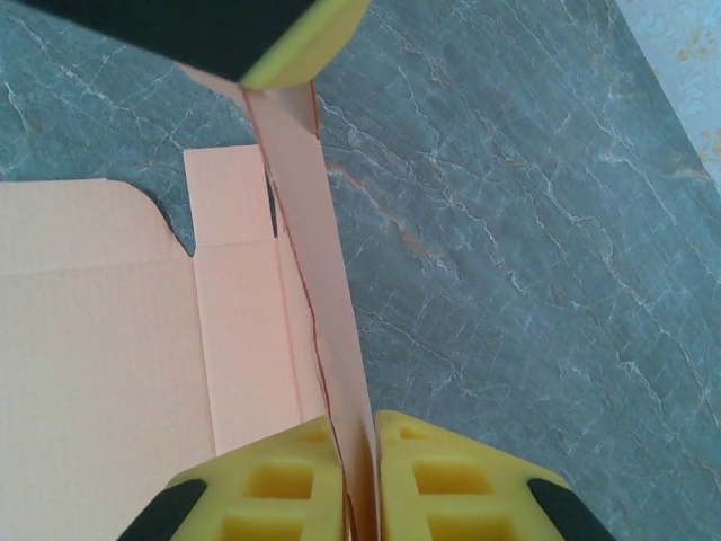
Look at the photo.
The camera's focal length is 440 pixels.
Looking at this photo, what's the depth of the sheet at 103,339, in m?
0.184 m

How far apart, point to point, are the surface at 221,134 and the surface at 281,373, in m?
0.121 m

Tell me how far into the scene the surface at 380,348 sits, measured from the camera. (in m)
0.222 m

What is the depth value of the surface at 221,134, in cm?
21.8 cm

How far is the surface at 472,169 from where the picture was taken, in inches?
10.3 in

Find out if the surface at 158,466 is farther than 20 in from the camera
no

